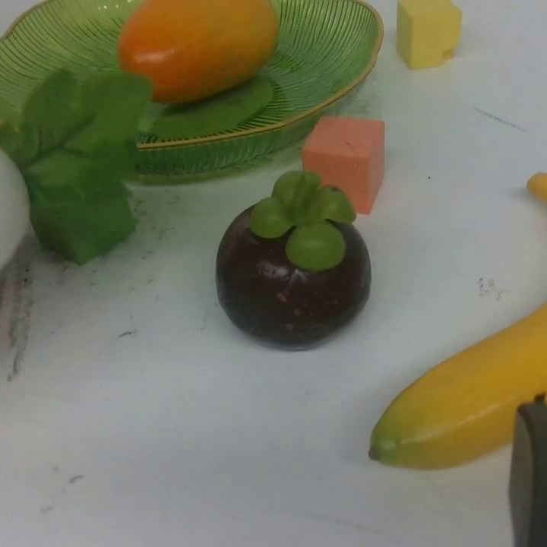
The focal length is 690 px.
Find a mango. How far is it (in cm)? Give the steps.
Position in the image: (197, 46)
Edge pixels: (118, 52), (274, 52)
Apparent span = 274 - 118 = 156 px
Actual span ≈ 10.3 cm
Distance = focal length * actual span / apparent span = 690 * 10.3 / 156 = 45.6 cm
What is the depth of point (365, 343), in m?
0.292
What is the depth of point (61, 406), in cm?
27.4
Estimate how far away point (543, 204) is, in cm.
35.9
